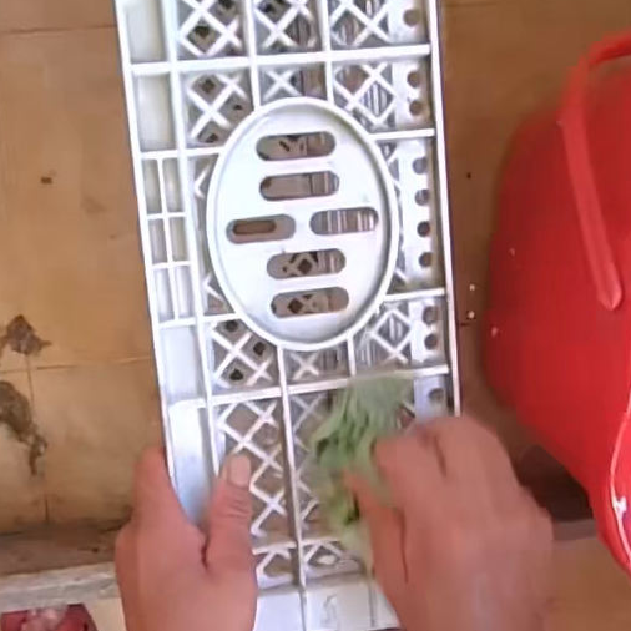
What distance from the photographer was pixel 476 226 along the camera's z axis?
70.3 cm

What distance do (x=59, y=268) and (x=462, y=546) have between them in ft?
1.521

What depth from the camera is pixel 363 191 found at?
0.365 metres

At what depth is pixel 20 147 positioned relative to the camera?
0.613m

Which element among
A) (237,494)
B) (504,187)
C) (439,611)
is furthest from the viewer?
(504,187)

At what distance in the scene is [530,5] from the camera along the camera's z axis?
2.134 ft

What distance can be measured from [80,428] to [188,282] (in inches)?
14.59

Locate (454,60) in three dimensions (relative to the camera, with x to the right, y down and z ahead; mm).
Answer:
(132, -244, 669)

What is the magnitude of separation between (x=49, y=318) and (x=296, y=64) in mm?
409

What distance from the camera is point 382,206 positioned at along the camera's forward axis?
1.202 ft

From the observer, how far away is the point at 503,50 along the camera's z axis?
0.660m

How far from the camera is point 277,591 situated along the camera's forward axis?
0.392m

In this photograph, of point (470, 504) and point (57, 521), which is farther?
point (57, 521)

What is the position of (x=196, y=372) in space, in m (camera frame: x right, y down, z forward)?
(-0.061, 0.028, 0.364)

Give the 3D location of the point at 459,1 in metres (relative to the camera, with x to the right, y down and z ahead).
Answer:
(0.134, -0.293, 0.651)

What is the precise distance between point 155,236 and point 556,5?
501mm

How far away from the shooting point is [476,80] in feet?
2.198

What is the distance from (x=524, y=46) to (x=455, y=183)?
141 millimetres

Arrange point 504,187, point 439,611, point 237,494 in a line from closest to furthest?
1. point 439,611
2. point 237,494
3. point 504,187

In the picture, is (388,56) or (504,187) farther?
(504,187)

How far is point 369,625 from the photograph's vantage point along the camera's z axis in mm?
395

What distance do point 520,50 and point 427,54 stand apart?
14.14 inches

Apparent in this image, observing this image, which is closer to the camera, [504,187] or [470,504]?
[470,504]
